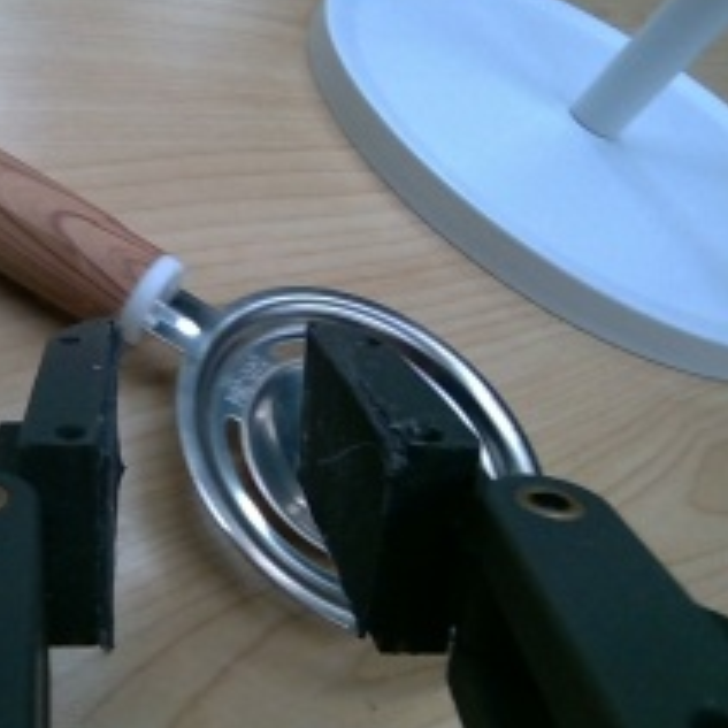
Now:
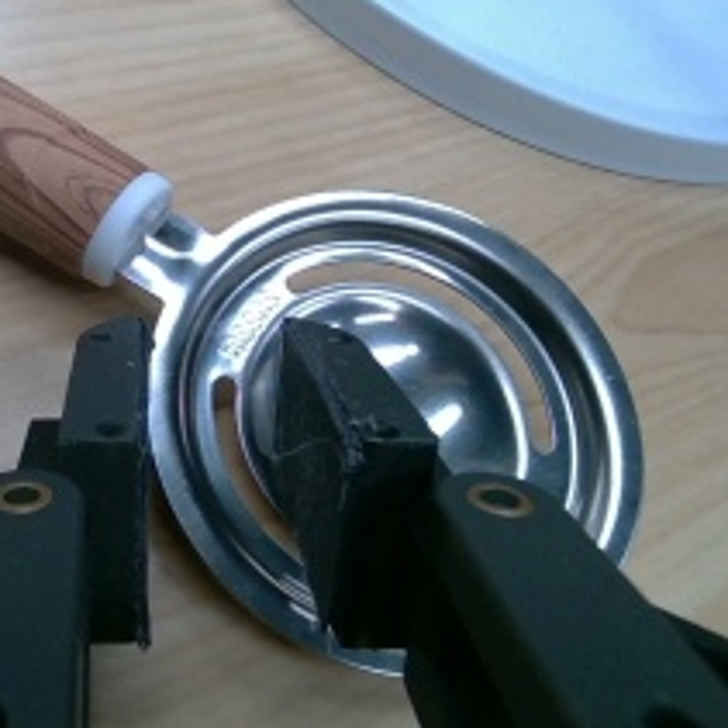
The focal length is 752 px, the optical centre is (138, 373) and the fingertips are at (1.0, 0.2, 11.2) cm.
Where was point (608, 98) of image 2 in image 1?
[670, 307]
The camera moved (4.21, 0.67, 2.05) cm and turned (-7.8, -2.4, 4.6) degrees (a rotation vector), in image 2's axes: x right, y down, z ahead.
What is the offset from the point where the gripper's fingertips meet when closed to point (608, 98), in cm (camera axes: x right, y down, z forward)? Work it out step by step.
In image 1: (670, 307)
Lens distortion: small
Without the rotation = (670, 307) rotated by (7.8, 2.4, -4.6) degrees = (722, 151)
Parallax in x = 722 - 608 = 114 px
Pixels from centre = 722 - 138 = 584 px
Depth = (focal length * move right - pixels from centre * move ahead) / parallax = (752 * 4.21 - 584 * 2.05) / 114 = (3165.92 - 1197.2) / 114 = 1968.72 / 114 = 17.3 cm
Right of the camera ≈ 11.0 cm
Down from the camera ≈ -6.4 cm
Offset = (right, down, depth) - fingertips = (11.0, -6.4, 17.3) - (1.0, 0.2, 11.2) = (10.0, -6.6, 6.1) cm
Would closing now pinch that exact spot? no
